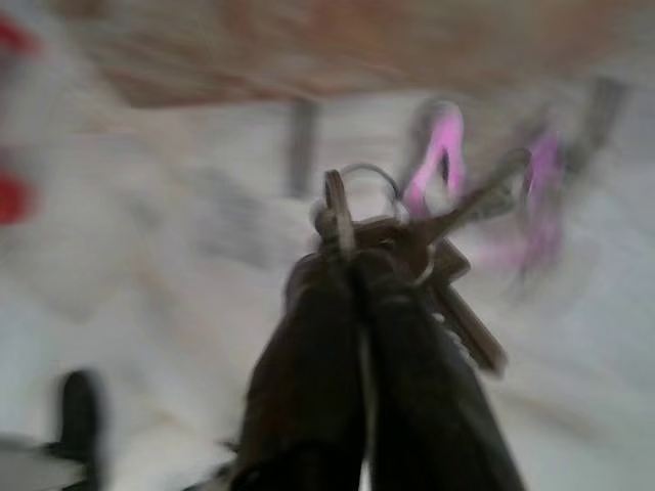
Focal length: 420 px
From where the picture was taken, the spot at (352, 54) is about 0.410 m away.
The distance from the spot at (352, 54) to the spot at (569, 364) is 0.662 m.
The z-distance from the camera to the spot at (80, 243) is 0.729 m.
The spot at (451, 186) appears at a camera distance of 0.706 m.
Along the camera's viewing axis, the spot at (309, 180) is 0.702 m out.
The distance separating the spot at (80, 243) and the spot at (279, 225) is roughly 0.363 m.
